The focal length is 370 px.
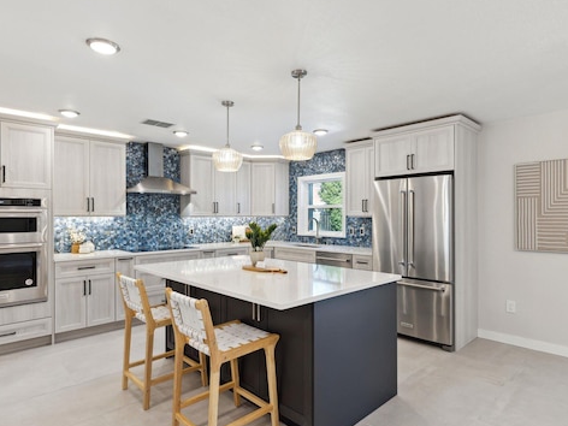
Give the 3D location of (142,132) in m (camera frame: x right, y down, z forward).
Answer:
(-1.82, -1.03, 4.72)

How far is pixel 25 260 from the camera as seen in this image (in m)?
3.81

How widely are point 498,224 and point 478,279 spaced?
68 cm

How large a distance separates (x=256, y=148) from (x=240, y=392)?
3762mm

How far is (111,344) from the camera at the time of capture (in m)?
4.00

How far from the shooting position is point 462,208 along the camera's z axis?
3.93 m

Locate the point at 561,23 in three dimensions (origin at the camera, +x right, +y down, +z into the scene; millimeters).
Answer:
(1547, -1056, 2066)

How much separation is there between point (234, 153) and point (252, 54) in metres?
1.09

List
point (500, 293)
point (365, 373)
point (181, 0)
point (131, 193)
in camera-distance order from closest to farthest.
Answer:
1. point (181, 0)
2. point (365, 373)
3. point (500, 293)
4. point (131, 193)

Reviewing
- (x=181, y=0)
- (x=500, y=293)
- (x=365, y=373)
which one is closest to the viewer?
(x=181, y=0)

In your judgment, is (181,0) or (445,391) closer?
(181,0)

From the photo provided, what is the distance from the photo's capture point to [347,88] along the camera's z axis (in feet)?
10.1

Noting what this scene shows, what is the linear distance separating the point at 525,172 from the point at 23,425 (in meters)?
4.90

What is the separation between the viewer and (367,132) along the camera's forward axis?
15.5 ft

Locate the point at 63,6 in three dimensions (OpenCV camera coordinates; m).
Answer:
(-1.13, -1.06, 1.90)

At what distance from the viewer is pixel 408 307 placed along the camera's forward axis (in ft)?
13.4

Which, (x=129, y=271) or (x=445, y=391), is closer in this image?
(x=445, y=391)

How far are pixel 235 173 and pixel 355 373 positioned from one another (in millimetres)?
4281

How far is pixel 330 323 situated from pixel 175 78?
2169mm

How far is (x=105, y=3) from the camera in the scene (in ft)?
6.12

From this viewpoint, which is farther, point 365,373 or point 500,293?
point 500,293

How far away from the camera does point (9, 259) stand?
3.72 metres

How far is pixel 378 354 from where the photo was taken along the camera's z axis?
2.69m
